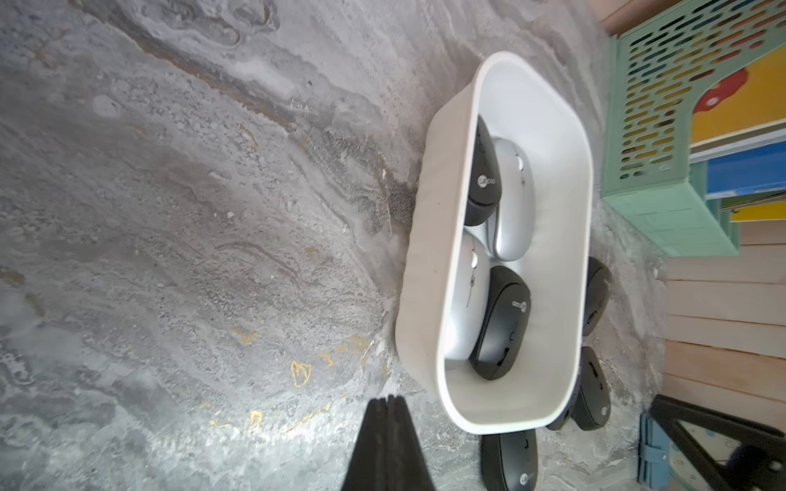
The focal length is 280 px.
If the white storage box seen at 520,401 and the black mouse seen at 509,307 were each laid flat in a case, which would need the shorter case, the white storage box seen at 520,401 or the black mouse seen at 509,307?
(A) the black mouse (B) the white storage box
A
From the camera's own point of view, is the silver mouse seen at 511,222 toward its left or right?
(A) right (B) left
A
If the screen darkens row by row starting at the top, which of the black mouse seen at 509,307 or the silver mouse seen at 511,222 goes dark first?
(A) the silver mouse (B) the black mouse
A
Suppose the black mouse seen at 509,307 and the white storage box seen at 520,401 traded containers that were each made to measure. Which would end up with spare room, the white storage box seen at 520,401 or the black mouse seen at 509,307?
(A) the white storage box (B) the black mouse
B
